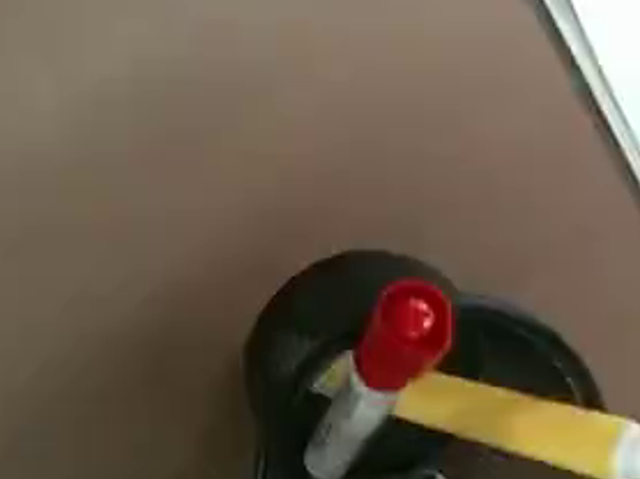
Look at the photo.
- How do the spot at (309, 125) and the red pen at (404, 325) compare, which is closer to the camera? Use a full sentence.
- In the comparison between the spot at (309, 125) and the red pen at (404, 325), the closer to the camera is the red pen at (404, 325).
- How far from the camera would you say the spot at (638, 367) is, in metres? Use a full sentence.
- The spot at (638, 367) sits 0.319 m from the camera.
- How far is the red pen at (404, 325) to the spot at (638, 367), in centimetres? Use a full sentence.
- The distance of the red pen at (404, 325) from the spot at (638, 367) is about 18.2 cm.
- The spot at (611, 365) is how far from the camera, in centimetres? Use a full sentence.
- The spot at (611, 365) sits 31.8 cm from the camera.
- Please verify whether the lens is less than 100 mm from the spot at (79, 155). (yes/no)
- No.
